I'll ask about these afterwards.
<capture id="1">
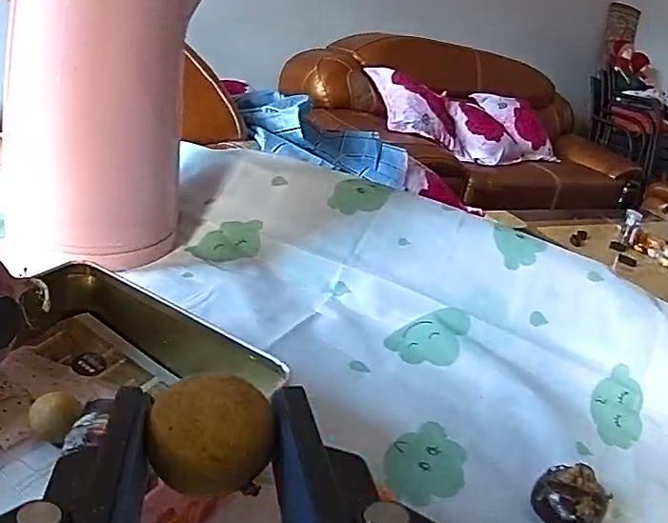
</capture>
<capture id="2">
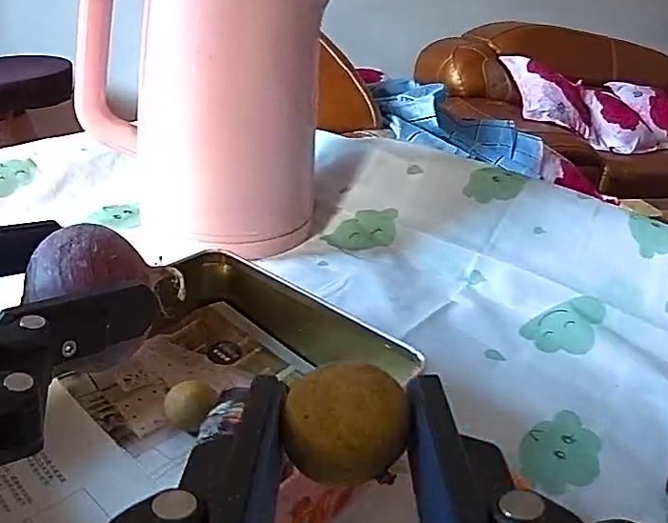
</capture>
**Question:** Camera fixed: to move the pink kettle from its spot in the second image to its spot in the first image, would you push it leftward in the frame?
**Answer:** yes

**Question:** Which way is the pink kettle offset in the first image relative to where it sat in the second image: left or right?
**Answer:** left

